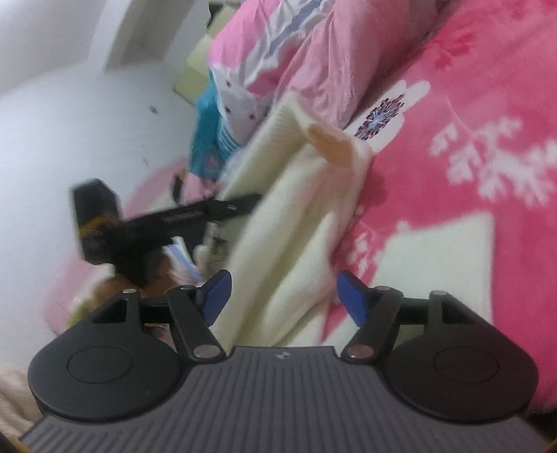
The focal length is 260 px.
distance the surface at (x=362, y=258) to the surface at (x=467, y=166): 4.4 inches.
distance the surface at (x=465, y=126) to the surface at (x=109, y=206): 13.1 inches.
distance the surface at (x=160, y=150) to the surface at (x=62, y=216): 39.5 inches.
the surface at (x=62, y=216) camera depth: 46.7 inches.
